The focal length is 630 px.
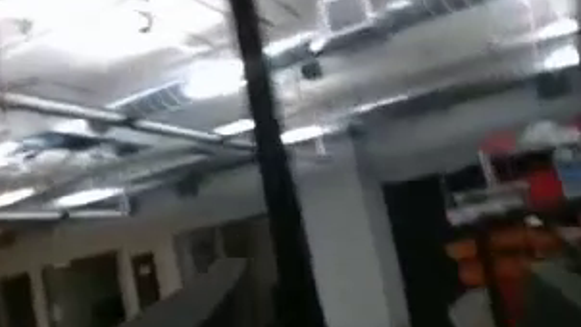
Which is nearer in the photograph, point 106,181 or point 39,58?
point 39,58

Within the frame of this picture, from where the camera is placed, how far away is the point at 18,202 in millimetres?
4574

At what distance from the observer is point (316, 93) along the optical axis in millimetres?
4815

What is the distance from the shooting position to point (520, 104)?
4642mm

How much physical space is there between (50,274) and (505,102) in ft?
11.647

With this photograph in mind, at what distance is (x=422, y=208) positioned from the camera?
4580 millimetres

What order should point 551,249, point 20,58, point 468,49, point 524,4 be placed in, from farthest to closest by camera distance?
1. point 468,49
2. point 524,4
3. point 20,58
4. point 551,249

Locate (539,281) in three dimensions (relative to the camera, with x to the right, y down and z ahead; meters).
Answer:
(0.037, 0.018, 0.090)

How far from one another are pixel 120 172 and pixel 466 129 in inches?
102.38

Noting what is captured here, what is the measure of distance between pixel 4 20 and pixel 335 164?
8.143 ft

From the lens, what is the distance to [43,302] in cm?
441.7

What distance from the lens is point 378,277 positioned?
4.575 m

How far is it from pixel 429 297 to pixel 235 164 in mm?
1717

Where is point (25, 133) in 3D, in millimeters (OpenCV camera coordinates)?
(-1862, -207, 4484)

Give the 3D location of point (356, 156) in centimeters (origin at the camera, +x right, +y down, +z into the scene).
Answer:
(51.5, -4.9, 479.7)

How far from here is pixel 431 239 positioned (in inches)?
177.99

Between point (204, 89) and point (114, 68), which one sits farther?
point (204, 89)

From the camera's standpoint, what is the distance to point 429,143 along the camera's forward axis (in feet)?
15.444

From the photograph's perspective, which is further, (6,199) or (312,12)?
(6,199)

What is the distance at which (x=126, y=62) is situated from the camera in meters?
3.965

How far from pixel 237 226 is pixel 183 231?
38.9cm

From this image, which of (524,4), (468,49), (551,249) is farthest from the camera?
(468,49)

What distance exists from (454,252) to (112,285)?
2555 millimetres
